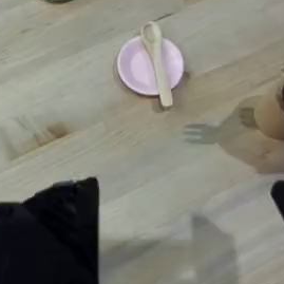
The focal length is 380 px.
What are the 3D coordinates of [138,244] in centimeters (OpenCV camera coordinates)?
(-0.4, 11.2, 41.6)

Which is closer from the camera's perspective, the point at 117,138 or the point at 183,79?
the point at 117,138

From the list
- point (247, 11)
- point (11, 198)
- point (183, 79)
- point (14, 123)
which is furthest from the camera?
point (247, 11)

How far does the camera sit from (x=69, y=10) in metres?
0.491

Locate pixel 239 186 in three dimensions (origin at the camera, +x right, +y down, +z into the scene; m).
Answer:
(0.110, 0.051, 0.451)

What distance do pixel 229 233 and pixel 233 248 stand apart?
16 mm

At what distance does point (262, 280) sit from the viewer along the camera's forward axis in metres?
0.422

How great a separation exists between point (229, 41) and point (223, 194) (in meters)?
0.196

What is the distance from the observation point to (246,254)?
16.85 inches

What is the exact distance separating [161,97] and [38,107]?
145 millimetres

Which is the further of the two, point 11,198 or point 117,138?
point 117,138

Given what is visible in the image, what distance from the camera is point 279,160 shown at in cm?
46.6

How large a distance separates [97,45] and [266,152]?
24.0 cm

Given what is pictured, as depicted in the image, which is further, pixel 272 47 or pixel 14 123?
pixel 272 47

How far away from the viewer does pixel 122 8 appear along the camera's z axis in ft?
1.642

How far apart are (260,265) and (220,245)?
47mm

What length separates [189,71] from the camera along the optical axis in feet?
1.595

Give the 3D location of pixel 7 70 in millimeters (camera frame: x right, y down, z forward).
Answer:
(-162, -87, 456)

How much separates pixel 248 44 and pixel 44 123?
0.274 m

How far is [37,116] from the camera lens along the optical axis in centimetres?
44.4

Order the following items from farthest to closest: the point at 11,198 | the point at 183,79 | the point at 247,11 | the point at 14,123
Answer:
the point at 247,11 → the point at 183,79 → the point at 14,123 → the point at 11,198

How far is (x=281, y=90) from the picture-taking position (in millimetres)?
425

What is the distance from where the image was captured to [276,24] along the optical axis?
0.521m
